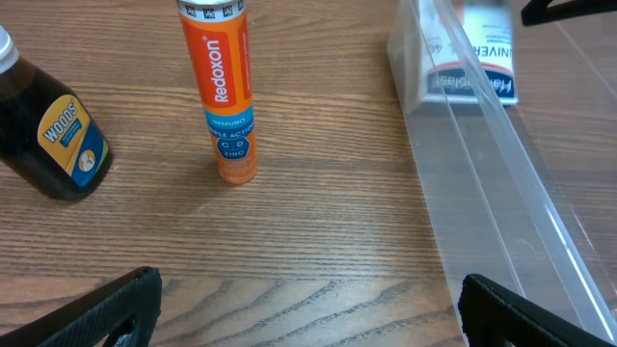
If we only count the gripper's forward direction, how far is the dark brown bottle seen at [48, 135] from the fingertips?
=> Approximately 3.4 inches.
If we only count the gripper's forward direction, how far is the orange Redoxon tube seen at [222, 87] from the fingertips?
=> Approximately 3.2 inches.
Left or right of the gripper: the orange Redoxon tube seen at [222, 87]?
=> Left.
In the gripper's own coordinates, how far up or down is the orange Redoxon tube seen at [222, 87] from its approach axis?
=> 1.7 inches up.
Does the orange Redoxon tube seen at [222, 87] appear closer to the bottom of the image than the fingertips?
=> No.
